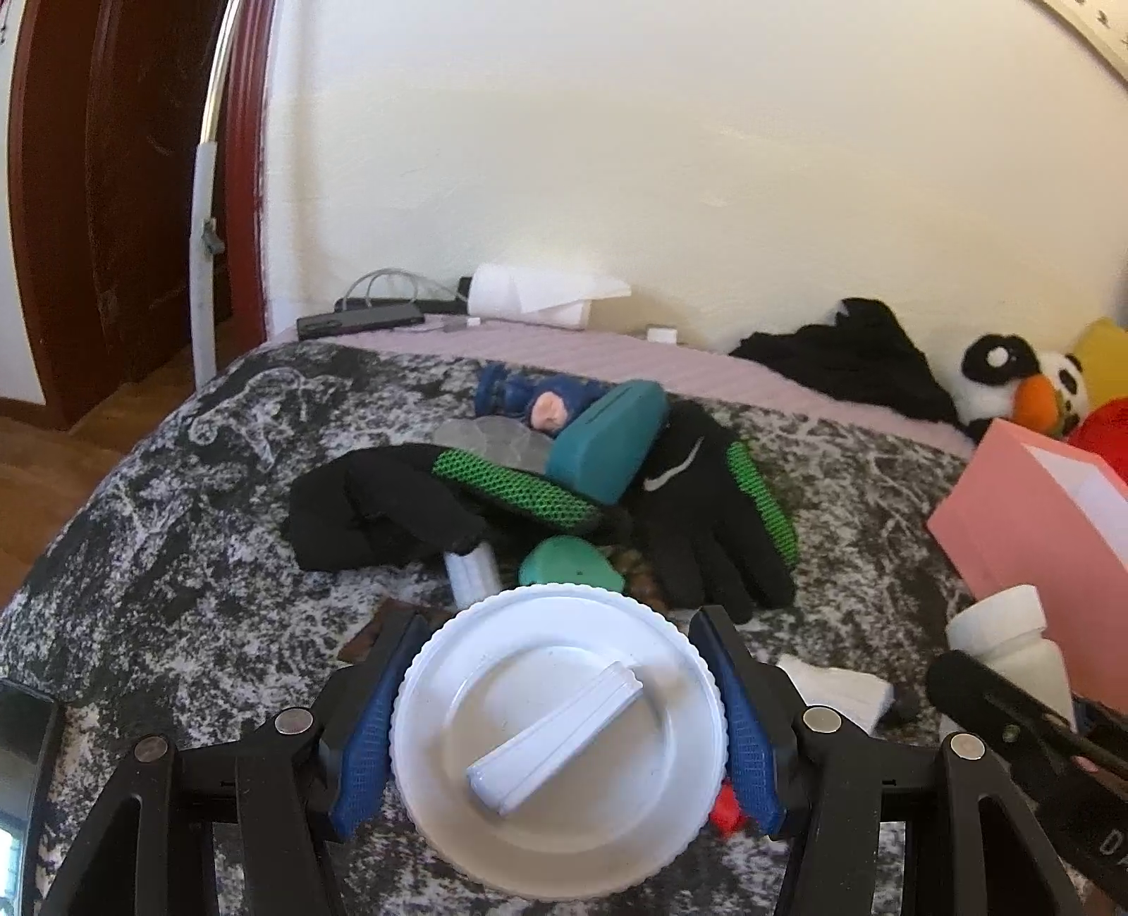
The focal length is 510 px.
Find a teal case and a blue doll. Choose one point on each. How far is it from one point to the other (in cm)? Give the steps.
Teal case: pixel (597, 456), depth ≈ 33.2 cm
Blue doll: pixel (546, 405), depth ≈ 40.4 cm
Gap across the image ≈ 5.6 cm
Depth gap = 40.4 − 33.2 = 7.2 cm
Straight-line distance = √(gap across the image² + depth gap²) = √(5.6² + 7.2²) = 9.1 cm
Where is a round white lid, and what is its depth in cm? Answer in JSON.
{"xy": [612, 819], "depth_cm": 7.5}
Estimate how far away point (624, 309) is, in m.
0.723
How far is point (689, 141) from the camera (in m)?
0.567
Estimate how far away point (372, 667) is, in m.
0.084
